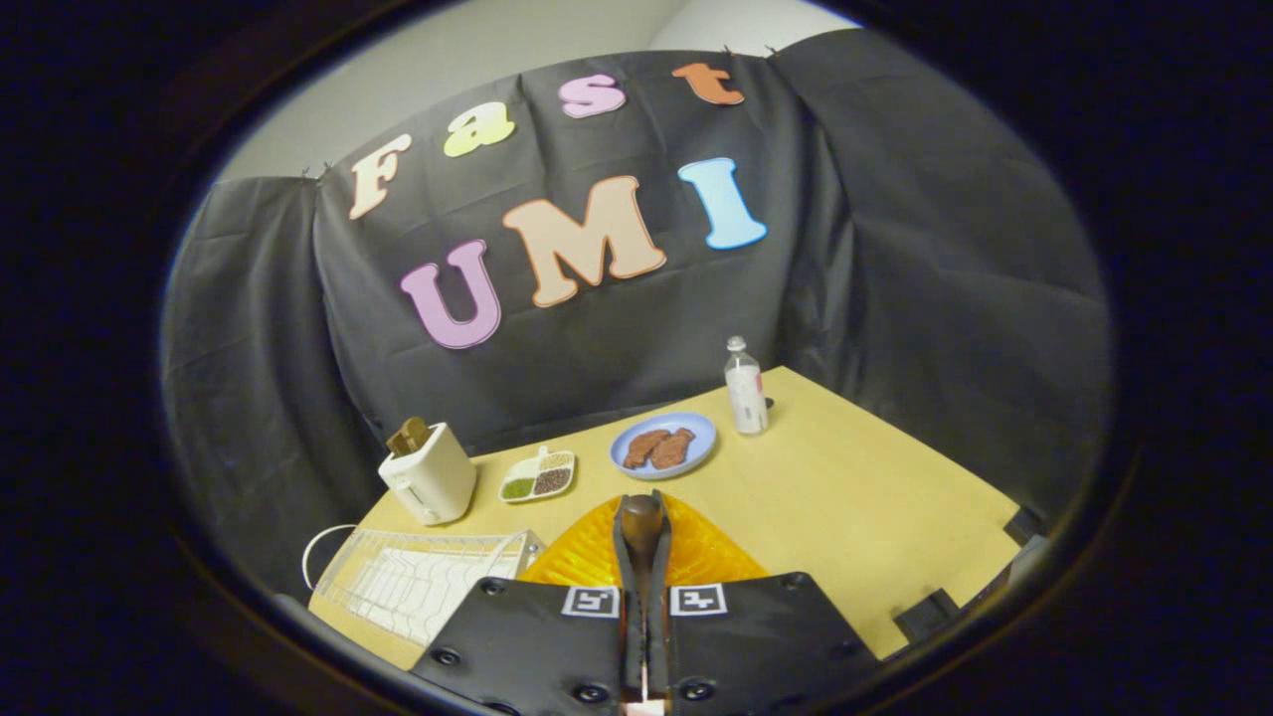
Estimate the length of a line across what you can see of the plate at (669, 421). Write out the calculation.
True span ≈ 20.3 cm
Edge pixels: (612, 460), (715, 432)
Apparent span = √((715 − 612)² + (460 − 432)²) = 107 px
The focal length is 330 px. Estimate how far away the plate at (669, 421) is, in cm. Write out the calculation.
Depth = focal length × true span ÷ apparent span = 330 × 20.3 ÷ 107 = 62.6 cm
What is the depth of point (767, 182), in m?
0.747
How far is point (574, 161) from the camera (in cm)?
70.2
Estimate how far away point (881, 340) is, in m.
0.823
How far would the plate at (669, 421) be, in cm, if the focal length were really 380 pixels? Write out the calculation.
Depth = focal length × true span ÷ apparent span = 380 × 20.3 ÷ 107 = 72.1 cm
